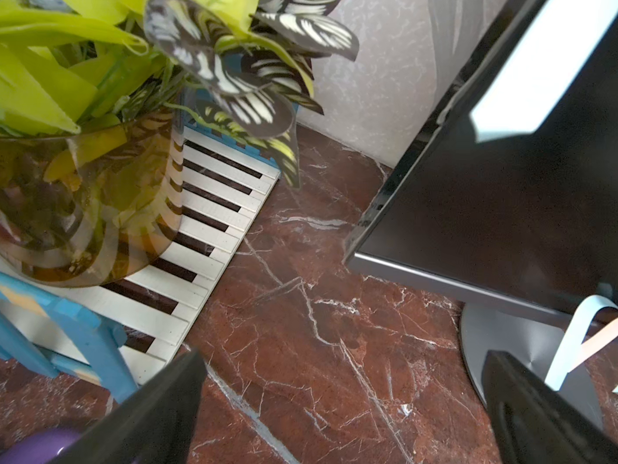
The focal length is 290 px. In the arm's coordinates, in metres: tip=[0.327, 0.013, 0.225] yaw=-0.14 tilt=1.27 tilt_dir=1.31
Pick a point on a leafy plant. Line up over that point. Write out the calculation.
Leafy plant: pixel (72, 31)
Spot straight below the gripper: (249, 452)
Offset right in the picture ≈ -0.117 m
Offset up in the picture ≈ 0.088 m
Picture right, in the arm's axes = (cos(yaw), sin(yaw)) = (cos(-0.14), sin(-0.14)) = (0.990, -0.140)
Picture up, in the arm's axes = (-sin(yaw), cos(yaw)) = (0.140, 0.990)
Move = offset right * picture right + offset up * picture up = -0.117 * (0.990, -0.140) + 0.088 * (0.140, 0.990) = (-0.104, 0.103) m
Target = tip + move = (0.327, 0.013) + (-0.104, 0.103) = (0.223, 0.116) m
Distance to move = sqrt((-0.104)^2 + 0.103^2) = 0.146 m
Lined up before moving (within 0.02 m)? 0.146 >= 0.02, so no
